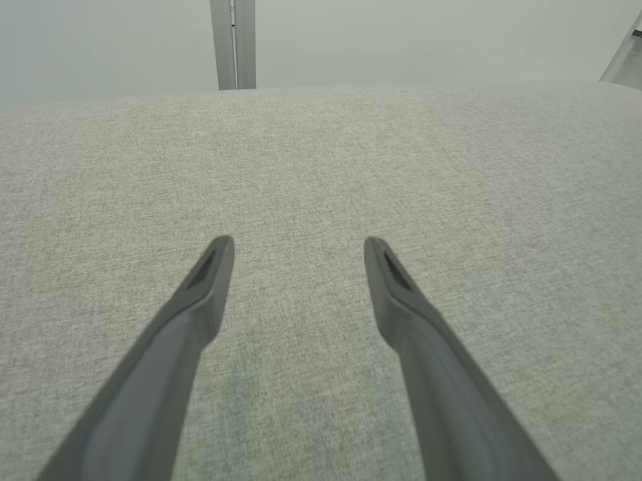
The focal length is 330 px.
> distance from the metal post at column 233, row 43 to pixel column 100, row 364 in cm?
Approx. 59.5 centimetres
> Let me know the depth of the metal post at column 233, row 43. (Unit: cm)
Approx. 55.3 centimetres
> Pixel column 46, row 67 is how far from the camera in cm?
Approx. 47.4 centimetres
